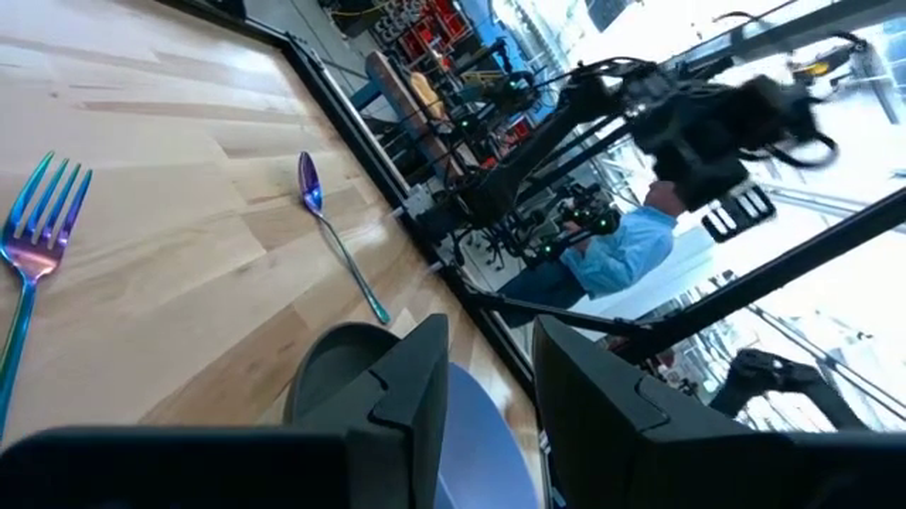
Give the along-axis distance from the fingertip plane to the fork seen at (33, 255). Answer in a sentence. Measured along the approach axis, the fingertips are short of the fork seen at (33, 255) by 10.7cm.
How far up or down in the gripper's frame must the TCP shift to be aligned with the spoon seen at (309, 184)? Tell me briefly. Move 3.9cm down.
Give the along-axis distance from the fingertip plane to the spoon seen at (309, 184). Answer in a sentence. Measured along the approach axis, the fingertips are short of the spoon seen at (309, 184) by 39.8cm.
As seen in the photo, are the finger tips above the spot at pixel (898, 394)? Yes.
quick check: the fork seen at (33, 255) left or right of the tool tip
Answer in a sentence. Relative to my fingers, the fork seen at (33, 255) is on my left.
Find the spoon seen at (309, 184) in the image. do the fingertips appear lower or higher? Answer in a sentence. The fingertips are lower in the image.
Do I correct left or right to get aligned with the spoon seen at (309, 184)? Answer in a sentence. To grasp the spoon seen at (309, 184), the jaws have to slide left.
